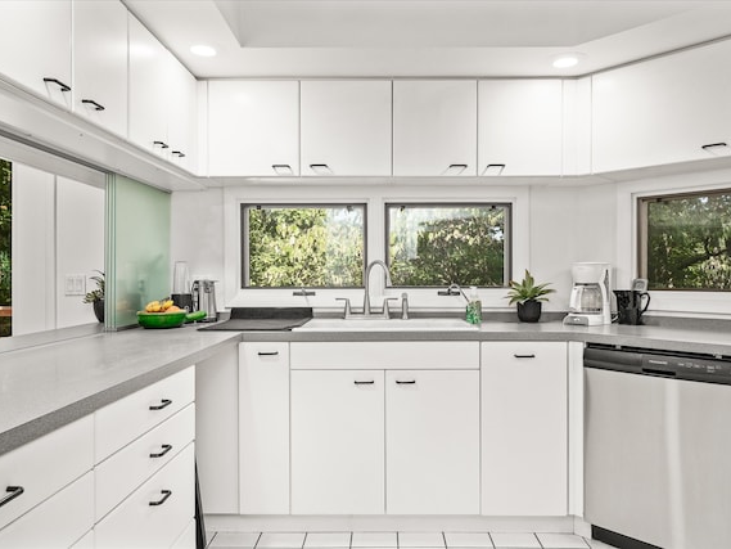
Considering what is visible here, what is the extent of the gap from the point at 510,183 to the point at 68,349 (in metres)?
2.24

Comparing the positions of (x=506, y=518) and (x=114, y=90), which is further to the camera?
(x=506, y=518)

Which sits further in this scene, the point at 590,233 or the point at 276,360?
the point at 590,233

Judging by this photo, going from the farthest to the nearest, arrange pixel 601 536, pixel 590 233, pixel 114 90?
pixel 590 233, pixel 601 536, pixel 114 90

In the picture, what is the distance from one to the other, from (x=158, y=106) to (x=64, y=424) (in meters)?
1.57

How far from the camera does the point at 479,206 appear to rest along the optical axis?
3.07 metres

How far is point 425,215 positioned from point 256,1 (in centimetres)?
142

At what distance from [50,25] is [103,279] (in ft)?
3.94

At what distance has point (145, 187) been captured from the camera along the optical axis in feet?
9.08

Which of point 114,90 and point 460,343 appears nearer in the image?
point 114,90

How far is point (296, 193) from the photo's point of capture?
3.02 m

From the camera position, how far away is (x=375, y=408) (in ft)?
7.80

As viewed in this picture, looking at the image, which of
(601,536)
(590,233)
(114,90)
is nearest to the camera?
(114,90)

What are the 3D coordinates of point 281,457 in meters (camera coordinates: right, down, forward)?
(-0.38, 0.83, 2.39)

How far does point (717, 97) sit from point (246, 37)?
83.0 inches

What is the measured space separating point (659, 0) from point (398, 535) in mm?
2624

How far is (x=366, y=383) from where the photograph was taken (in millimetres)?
2374

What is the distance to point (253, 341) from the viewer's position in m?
2.40

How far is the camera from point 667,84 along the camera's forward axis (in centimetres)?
235

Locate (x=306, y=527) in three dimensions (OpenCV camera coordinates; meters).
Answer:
(-0.27, 1.18, 2.45)

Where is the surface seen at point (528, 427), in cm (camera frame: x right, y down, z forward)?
(74, 70, 235)

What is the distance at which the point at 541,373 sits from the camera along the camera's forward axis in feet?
7.70

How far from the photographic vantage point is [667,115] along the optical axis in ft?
7.71
